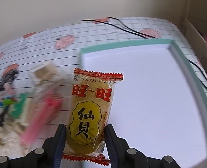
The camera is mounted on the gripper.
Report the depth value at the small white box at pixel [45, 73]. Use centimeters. roughly 23.8 cm
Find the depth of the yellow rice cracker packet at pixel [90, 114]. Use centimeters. roughly 10.1 cm
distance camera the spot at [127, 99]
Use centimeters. roughly 21.8 cm
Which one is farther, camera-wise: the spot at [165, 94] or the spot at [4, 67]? the spot at [4, 67]
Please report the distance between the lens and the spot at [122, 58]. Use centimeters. roughly 27.2 cm
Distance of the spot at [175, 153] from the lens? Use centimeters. roughly 15.5 cm
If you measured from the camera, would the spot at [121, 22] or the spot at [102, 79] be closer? the spot at [102, 79]
